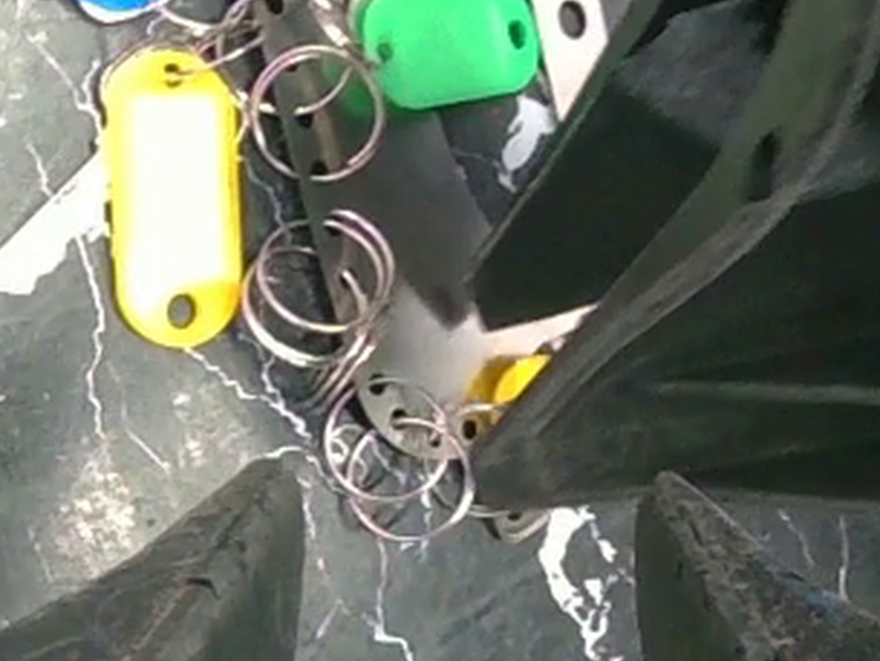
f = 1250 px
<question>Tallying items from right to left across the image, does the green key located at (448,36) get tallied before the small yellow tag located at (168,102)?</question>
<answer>yes</answer>
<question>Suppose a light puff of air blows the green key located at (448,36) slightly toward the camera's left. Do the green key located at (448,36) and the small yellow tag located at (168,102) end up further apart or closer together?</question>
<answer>closer together</answer>
